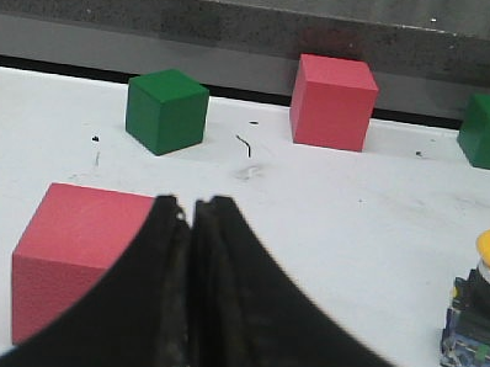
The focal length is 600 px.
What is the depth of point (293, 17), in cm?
54.3
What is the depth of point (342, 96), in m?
0.495
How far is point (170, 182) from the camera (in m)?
0.445
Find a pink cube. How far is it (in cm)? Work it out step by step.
Pixel: (335, 92)
Edge pixels: (327, 147), (340, 59)
Span in the image = √((340 − 327)² + (147 − 59)²) = 89 px
True span ≈ 7.9 cm
Depth = focal length × true span / span in the image = 600 × 7.9 / 89 = 53.3 cm
